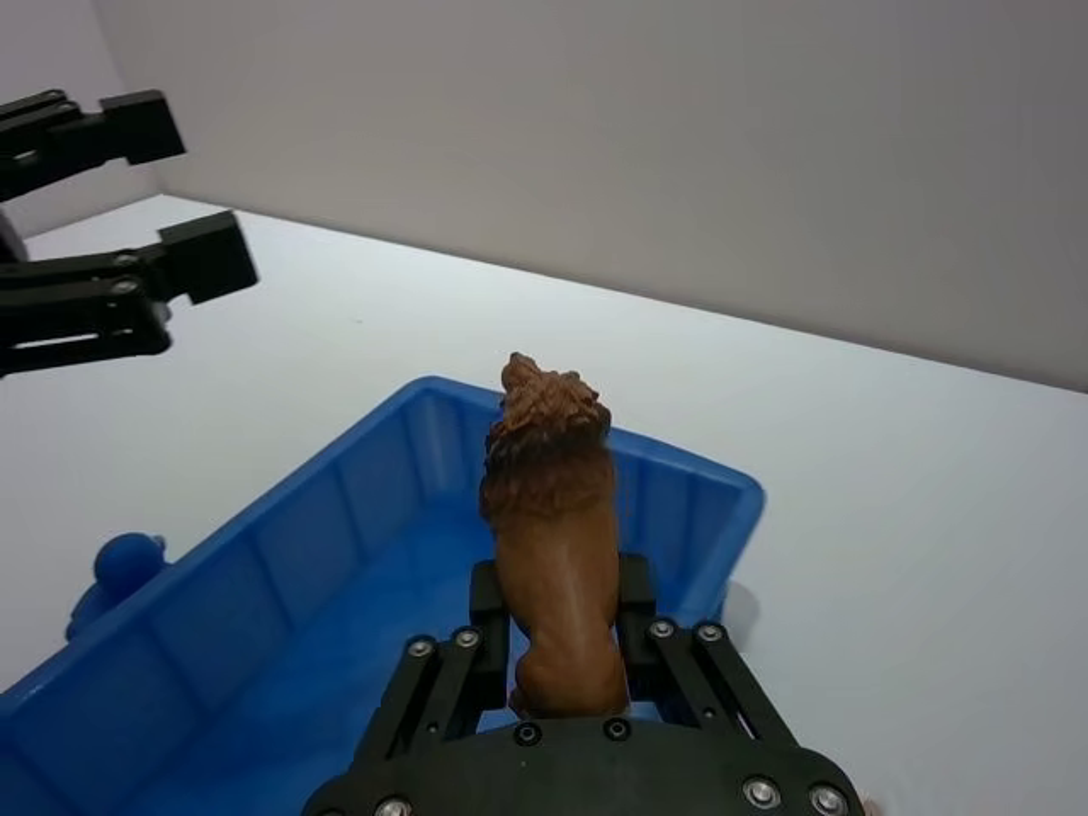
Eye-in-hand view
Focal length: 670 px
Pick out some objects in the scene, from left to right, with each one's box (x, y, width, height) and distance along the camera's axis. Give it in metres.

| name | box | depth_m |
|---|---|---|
| blue plastic bin | [0, 377, 763, 439] | 0.281 |
| blue rubber duck | [65, 532, 103, 109] | 0.294 |

